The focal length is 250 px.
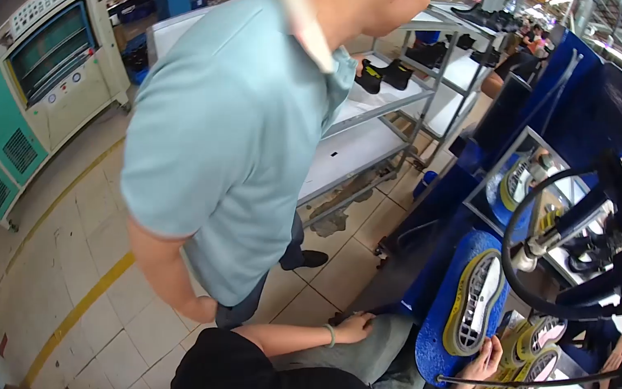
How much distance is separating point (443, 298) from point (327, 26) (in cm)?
54.1

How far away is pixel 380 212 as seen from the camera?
1578 millimetres

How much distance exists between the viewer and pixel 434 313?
437 mm

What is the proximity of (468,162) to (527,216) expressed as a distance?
11.84 inches

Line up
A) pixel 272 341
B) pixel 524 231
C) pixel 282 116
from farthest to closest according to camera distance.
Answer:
pixel 524 231
pixel 272 341
pixel 282 116

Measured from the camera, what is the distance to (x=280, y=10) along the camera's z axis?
0.600ft

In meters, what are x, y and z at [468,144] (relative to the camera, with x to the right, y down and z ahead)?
(0.621, -0.196, 0.835)

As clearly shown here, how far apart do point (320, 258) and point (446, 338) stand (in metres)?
0.999

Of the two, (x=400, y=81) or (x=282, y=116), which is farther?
(x=400, y=81)

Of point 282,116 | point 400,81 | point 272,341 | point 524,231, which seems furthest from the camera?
point 400,81

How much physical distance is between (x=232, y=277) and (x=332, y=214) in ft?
3.652

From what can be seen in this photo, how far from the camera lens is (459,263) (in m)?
0.496

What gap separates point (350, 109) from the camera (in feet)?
3.136

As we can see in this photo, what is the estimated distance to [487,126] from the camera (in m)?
0.644

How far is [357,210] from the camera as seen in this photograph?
1572 mm

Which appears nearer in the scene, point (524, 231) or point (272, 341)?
point (272, 341)

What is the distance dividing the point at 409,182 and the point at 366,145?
1.772ft

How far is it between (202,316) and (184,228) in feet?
1.216

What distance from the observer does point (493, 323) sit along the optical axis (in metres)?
0.411

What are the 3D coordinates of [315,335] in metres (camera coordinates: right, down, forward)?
(0.006, 0.294, 0.462)

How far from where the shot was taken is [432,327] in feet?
1.389

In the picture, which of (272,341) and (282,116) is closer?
(282,116)

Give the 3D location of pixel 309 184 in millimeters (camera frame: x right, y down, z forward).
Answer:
(-10, -48, 1186)
